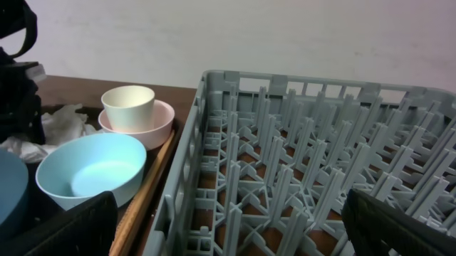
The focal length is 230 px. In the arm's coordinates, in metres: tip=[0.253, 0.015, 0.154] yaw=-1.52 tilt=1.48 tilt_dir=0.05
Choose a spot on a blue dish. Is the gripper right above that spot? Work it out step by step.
Blue dish: pixel (13, 168)
Spot straight below the gripper: below the picture
Error right in the picture ≈ -0.245 m
Error up in the picture ≈ 0.141 m
Picture right, in the arm's axes = (cos(yaw), sin(yaw)) = (cos(-1.52), sin(-1.52)) = (0.051, -0.999)
Picture up, in the arm's axes = (-sin(yaw), cos(yaw)) = (0.999, 0.051)
Move = error right × picture right + error up × picture up = -0.245 × (0.051, -0.999) + 0.141 × (0.999, 0.051) = (0.128, 0.252) m
Goal = tip + move = (0.253, 0.015) + (0.128, 0.252) = (0.381, 0.267) m
Length of the move = √(0.128² + 0.252²) = 0.283 m
Lined up (within 0.02 m)? 0.283 ≥ 0.02, so no
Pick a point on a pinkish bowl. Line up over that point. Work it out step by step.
Pinkish bowl: pixel (152, 138)
Spot straight below the gripper: below the picture
Error right in the picture ≈ -0.109 m
Error up in the picture ≈ 0.234 m
Picture right, in the arm's axes = (cos(yaw), sin(yaw)) = (cos(-1.52), sin(-1.52)) = (0.051, -0.999)
Picture up, in the arm's axes = (-sin(yaw), cos(yaw)) = (0.999, 0.051)
Move = error right × picture right + error up × picture up = -0.109 × (0.051, -0.999) + 0.234 × (0.999, 0.051) = (0.228, 0.121) m
Goal = tip + move = (0.253, 0.015) + (0.228, 0.121) = (0.481, 0.136) m
Length of the move = √(0.228² + 0.121²) = 0.258 m
Already lined up (within 0.02 m)? 0.258 ≥ 0.02, so no
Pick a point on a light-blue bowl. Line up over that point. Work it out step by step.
Light-blue bowl: pixel (94, 166)
Spot straight below the gripper: below the picture
Error right in the picture ≈ -0.180 m
Error up in the picture ≈ 0.185 m
Picture right, in the arm's axes = (cos(yaw), sin(yaw)) = (cos(-1.52), sin(-1.52)) = (0.051, -0.999)
Picture up, in the arm's axes = (-sin(yaw), cos(yaw)) = (0.999, 0.051)
Move = error right × picture right + error up × picture up = -0.180 × (0.051, -0.999) + 0.185 × (0.999, 0.051) = (0.176, 0.189) m
Goal = tip + move = (0.253, 0.015) + (0.176, 0.189) = (0.429, 0.204) m
Length of the move = √(0.176² + 0.189²) = 0.258 m
Already lined up (within 0.02 m)? 0.258 ≥ 0.02, so no
